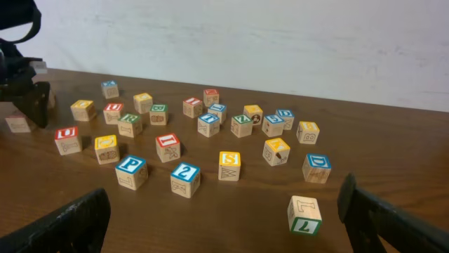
If you ran np.fliplr on the photo, which side would the yellow block seen at <105, 141> appear on, left or right?
(A) right (B) left
Answer: (A)
If the cube seen at <303, 211> were knocked directly away from the yellow block seen at <105, 141>, would it slide toward the right or left edge of the picture?
(A) left (B) right
Answer: (B)
